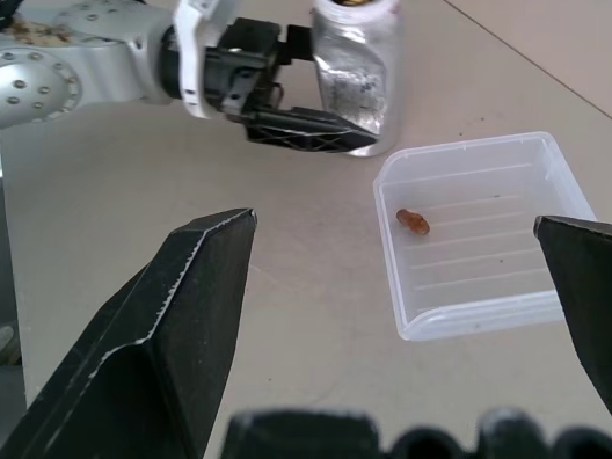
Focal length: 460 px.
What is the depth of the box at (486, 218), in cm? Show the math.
Physical size ≈ 10.5 cm
Opposite edges: (475, 140), (502, 328)
Size in the image = √((502 − 475)² + (328 − 140)²) = 190 px
Depth = focal length × physical size ÷ size in the image = 460 × 10.5 ÷ 190 = 25.4 cm
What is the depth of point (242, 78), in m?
0.250
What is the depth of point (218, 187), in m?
0.309
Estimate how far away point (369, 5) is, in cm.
25.6
